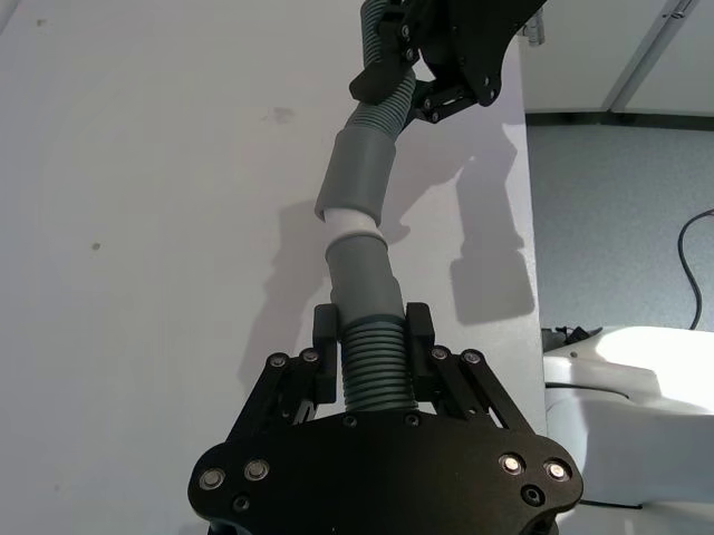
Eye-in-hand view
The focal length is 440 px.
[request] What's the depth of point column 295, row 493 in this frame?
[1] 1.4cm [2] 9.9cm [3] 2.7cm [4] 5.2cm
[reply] 2
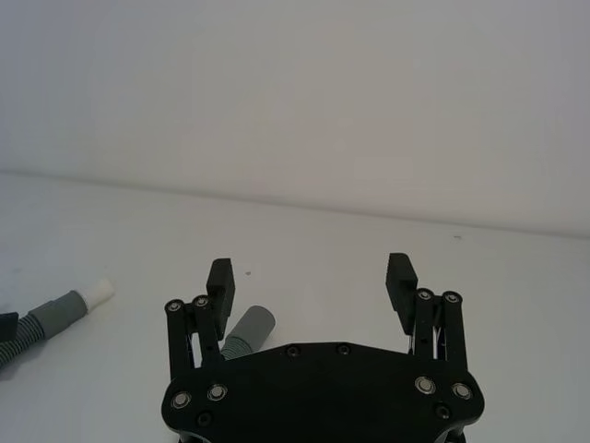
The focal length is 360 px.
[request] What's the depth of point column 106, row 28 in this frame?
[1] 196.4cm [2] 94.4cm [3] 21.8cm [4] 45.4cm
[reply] 4
